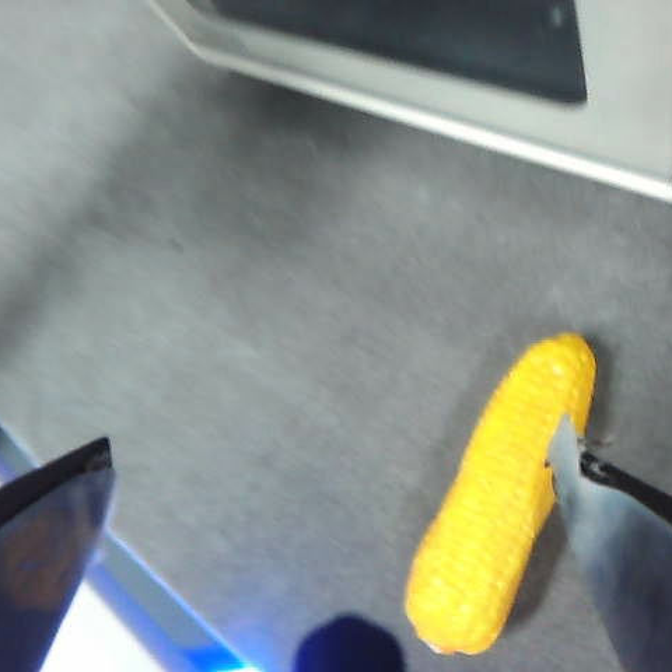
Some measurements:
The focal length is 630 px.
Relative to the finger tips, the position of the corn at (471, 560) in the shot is lower.
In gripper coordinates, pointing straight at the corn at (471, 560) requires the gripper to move down.
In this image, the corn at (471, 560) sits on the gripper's right.
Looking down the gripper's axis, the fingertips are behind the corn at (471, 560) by 2.8in.
